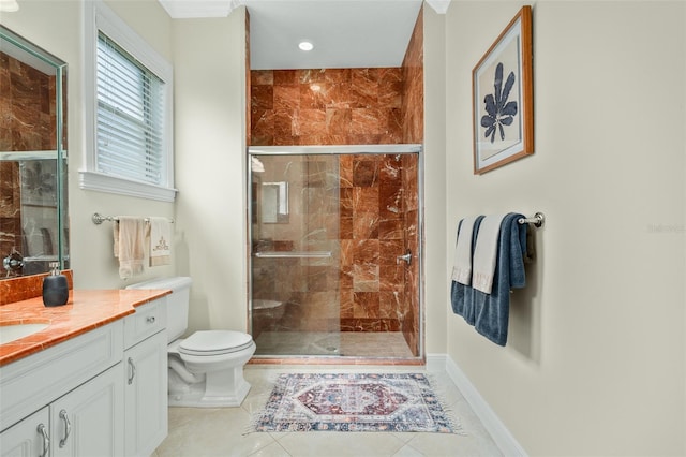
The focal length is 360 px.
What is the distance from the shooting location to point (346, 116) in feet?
12.1

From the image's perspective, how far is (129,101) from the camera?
2.25 meters

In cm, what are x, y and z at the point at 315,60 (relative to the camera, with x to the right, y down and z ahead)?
(-27, -165, 349)

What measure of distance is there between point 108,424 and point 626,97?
6.22ft

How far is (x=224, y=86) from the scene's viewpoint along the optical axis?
2.69 meters

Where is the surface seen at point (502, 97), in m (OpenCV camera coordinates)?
(0.75, -0.62, 1.68)

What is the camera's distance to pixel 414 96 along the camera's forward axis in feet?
9.67

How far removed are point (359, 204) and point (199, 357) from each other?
77.4 inches

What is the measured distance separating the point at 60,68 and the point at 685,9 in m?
2.30

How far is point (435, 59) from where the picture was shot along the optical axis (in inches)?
103

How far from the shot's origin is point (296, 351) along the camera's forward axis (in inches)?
112

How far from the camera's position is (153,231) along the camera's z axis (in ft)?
7.29

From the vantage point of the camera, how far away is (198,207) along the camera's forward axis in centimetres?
269

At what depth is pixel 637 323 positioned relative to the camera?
0.94 metres

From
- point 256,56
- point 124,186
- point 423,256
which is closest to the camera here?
point 124,186

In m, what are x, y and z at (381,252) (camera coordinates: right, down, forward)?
(0.38, 0.24, 3.51)

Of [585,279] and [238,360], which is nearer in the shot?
[585,279]

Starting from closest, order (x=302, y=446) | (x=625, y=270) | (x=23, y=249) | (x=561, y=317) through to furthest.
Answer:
(x=625, y=270) → (x=561, y=317) → (x=23, y=249) → (x=302, y=446)

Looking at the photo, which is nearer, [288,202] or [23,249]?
[23,249]

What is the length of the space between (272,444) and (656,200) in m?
1.85

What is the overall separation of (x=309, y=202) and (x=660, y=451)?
2380 millimetres

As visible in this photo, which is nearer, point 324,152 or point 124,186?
point 124,186

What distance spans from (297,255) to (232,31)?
1778 millimetres
